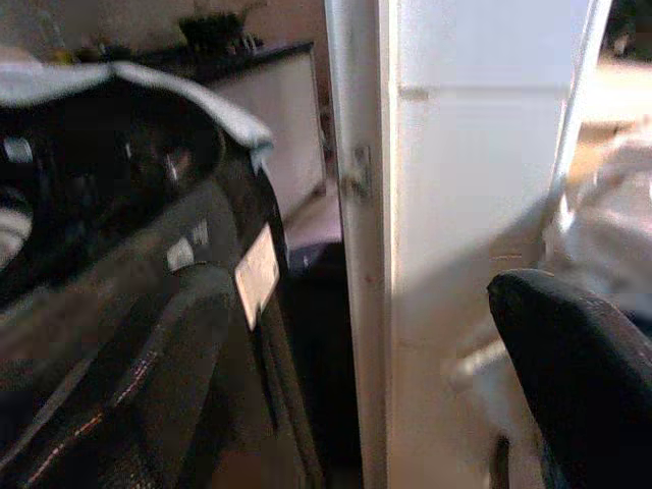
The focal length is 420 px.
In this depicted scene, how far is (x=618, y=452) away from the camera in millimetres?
62

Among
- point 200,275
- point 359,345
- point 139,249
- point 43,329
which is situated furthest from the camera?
point 359,345

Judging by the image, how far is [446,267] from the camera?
39.4cm

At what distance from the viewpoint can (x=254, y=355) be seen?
0.332m

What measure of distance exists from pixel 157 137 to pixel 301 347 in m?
0.234

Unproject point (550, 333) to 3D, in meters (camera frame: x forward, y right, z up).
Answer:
(0.078, 0.042, -0.016)

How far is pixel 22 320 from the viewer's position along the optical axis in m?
0.168

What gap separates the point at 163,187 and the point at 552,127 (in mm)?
280

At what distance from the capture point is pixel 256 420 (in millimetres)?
348

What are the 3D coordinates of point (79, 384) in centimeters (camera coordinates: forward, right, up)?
(6.1, -3.7, -2.0)

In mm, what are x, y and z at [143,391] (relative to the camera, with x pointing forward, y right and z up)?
(61, -28, -22)

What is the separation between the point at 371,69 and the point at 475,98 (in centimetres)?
8.1

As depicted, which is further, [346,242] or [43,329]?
[346,242]

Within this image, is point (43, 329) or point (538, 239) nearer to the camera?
point (43, 329)

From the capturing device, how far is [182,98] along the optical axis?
0.291 metres

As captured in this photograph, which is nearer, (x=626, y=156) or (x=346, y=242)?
(x=626, y=156)

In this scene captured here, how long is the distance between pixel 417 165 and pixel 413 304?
0.154m

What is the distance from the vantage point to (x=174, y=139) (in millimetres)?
295

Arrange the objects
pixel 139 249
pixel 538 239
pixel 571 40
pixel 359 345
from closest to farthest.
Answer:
pixel 139 249 < pixel 571 40 < pixel 538 239 < pixel 359 345

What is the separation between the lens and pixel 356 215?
1.263ft

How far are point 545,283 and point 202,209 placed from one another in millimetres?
218

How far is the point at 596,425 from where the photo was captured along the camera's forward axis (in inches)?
2.57

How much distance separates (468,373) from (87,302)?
0.225 metres
